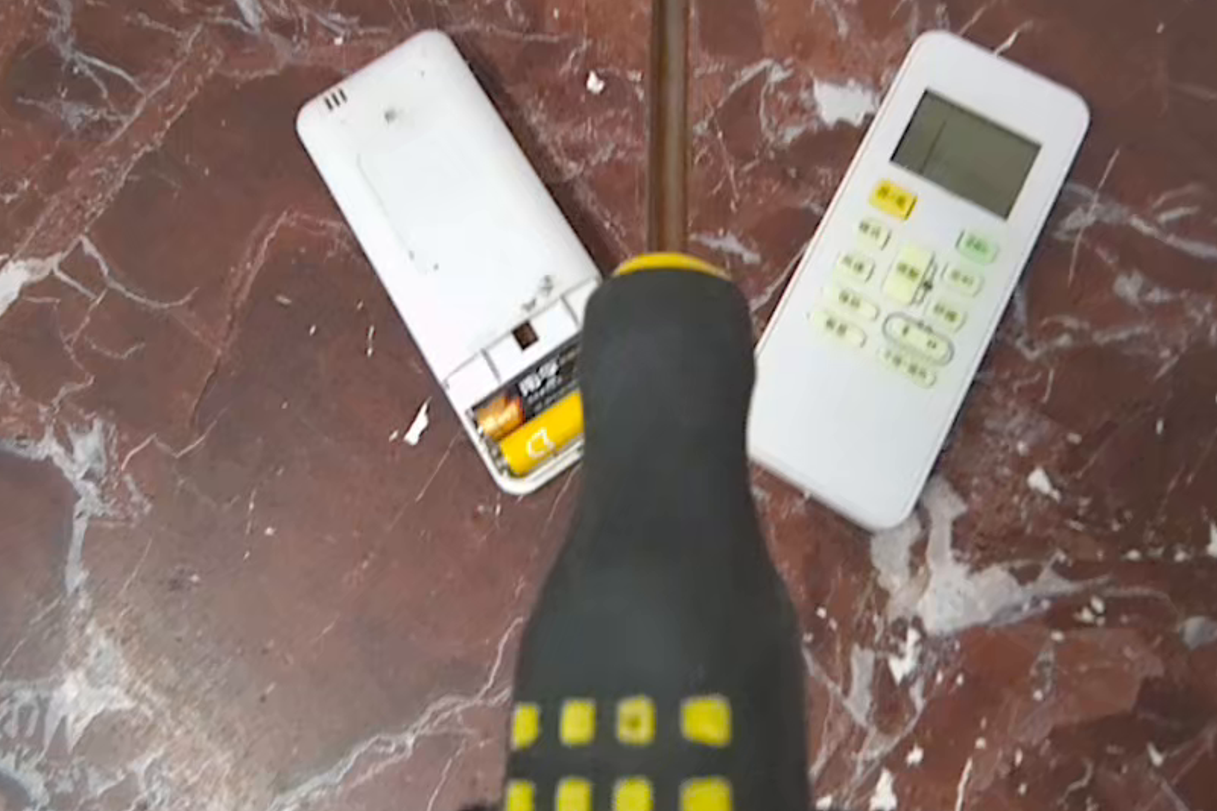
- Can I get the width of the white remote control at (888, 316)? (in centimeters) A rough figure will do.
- About 5 centimeters.
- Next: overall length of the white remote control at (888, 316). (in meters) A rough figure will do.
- My estimate is 0.13 meters.
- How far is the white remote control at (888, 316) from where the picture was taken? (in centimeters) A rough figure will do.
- Approximately 28 centimeters.
